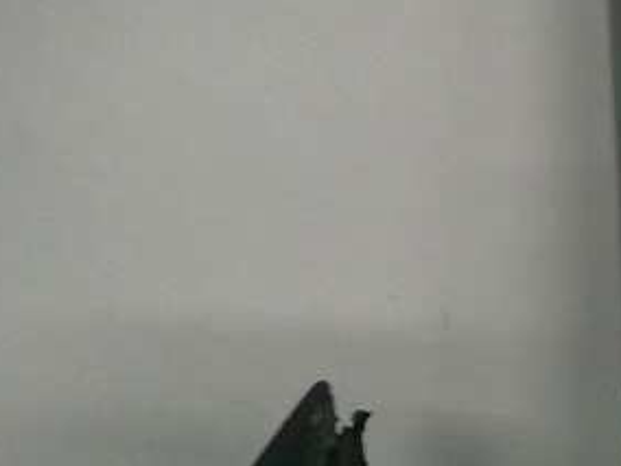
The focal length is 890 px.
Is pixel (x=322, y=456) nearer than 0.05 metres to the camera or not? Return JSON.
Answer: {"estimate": false}
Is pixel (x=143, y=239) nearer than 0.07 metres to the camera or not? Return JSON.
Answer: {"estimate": false}
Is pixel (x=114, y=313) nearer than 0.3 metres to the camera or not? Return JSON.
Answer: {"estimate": true}
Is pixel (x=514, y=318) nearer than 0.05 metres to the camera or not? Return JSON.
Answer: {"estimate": false}
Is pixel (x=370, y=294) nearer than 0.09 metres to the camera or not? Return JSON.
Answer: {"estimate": false}
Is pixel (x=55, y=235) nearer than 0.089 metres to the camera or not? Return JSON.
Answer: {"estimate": false}
